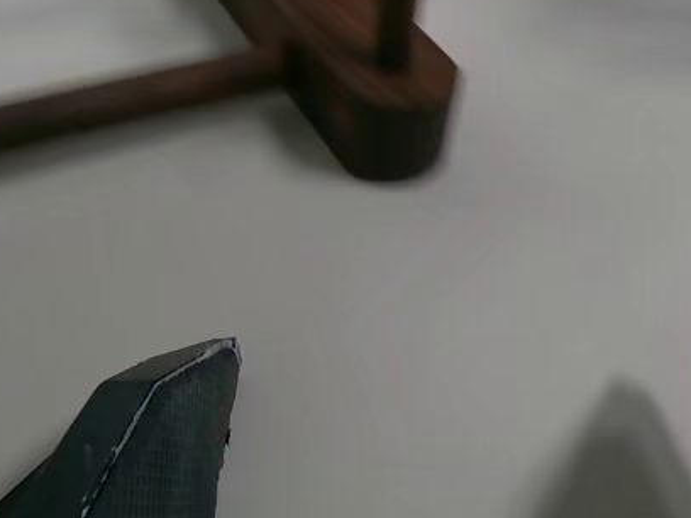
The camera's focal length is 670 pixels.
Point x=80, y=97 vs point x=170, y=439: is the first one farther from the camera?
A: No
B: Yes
B: Yes
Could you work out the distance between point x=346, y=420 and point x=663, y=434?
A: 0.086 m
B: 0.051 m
B: 0.051 m
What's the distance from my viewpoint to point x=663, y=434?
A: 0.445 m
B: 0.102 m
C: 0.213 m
B: 0.102 m
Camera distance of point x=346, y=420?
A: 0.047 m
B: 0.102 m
B: 0.102 m
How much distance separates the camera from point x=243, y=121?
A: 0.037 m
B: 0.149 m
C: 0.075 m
B: 0.149 m
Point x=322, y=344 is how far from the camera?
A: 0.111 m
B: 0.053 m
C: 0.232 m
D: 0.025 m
A: 0.111 m
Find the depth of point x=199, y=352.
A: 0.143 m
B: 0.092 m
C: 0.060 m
B: 0.092 m
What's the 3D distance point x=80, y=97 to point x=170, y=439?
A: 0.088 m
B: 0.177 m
A: 0.088 m
